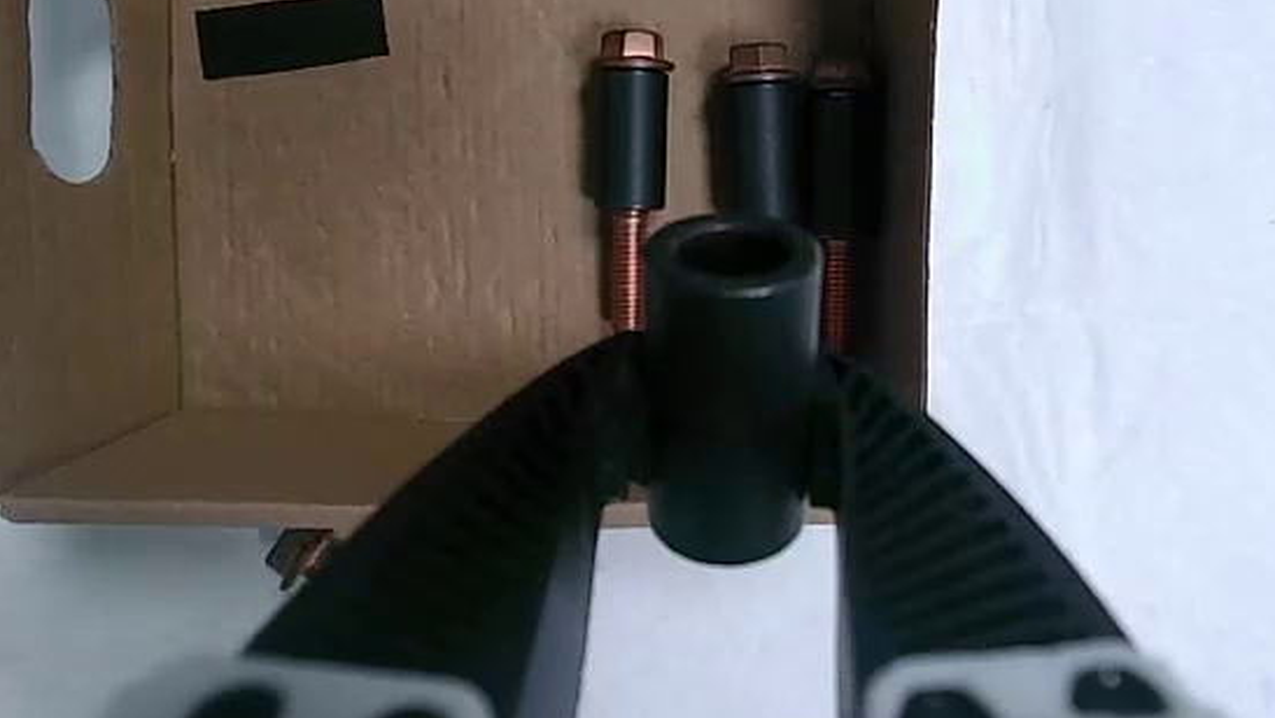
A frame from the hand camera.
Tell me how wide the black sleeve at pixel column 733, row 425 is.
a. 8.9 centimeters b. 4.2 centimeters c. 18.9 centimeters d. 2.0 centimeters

d. 2.0 centimeters

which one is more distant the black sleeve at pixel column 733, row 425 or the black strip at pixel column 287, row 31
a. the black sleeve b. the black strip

b. the black strip

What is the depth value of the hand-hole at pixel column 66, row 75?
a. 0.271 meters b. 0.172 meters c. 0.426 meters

a. 0.271 meters

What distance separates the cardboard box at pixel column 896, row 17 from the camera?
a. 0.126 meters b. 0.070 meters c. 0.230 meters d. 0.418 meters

c. 0.230 meters

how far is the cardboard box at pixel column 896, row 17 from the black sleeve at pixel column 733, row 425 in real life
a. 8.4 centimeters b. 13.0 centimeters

b. 13.0 centimeters

